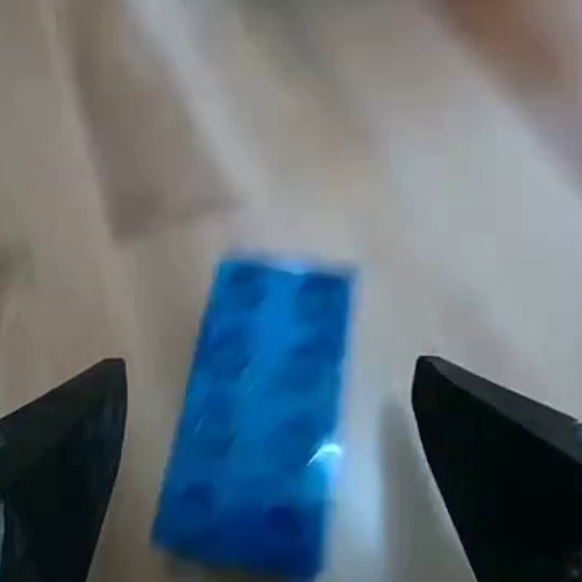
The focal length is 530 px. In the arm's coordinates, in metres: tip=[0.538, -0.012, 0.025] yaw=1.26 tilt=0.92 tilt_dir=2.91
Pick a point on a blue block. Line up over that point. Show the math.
Blue block: at (256, 451)
Going straight down, the gripper lands at: (268, 382)
Offset right in the image ≈ -0.004 m
Offset up in the image ≈ -0.015 m
Image right, in the arm's axes = (cos(yaw), sin(yaw)) = (cos(1.26), sin(1.26)) = (0.306, 0.952)
Image up, in the arm's axes = (-sin(yaw), cos(yaw)) = (-0.952, 0.306)
Move = offset right × image right + offset up × image up = -0.004 × (0.306, 0.952) + (-0.015) × (-0.952, 0.306) = (0.013, -0.008) m
Goal = tip + move = (0.538, -0.012) + (0.013, -0.008) = (0.551, -0.020) m
Distance to move = √(0.013² + (-0.008)²) = 0.015 m
Lined up before moving (within 0.02 m)? 0.015 < 0.02, so yes
